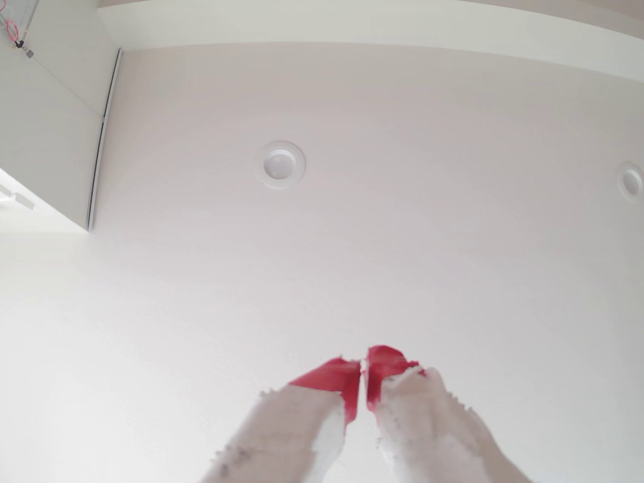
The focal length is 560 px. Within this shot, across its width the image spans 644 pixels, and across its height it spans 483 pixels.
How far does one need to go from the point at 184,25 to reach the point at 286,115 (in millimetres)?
457

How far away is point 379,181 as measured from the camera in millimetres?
1536

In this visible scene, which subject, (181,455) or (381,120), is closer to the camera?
(181,455)

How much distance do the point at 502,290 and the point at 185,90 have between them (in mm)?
1115

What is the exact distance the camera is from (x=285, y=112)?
159.2 centimetres

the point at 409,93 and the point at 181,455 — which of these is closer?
the point at 181,455

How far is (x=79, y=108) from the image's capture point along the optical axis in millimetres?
1409

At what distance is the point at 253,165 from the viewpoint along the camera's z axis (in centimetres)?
154.9

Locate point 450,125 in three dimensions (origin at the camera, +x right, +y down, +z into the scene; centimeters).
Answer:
(38.3, -34.8, 158.1)

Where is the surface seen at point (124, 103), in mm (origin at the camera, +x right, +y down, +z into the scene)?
(-625, -444, 1608)

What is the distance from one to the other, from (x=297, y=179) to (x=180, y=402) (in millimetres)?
697

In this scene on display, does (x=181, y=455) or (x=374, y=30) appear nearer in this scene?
(x=181, y=455)

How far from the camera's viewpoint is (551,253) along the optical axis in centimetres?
148.8

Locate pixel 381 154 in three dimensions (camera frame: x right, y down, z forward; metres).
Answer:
(0.169, -0.250, 1.556)

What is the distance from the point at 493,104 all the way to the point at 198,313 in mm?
1077

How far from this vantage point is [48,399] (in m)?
1.382

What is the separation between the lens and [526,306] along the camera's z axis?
1452 mm

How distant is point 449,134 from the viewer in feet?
5.163

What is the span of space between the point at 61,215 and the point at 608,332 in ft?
5.283

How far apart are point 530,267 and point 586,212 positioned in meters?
0.278

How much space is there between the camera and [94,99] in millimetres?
1502
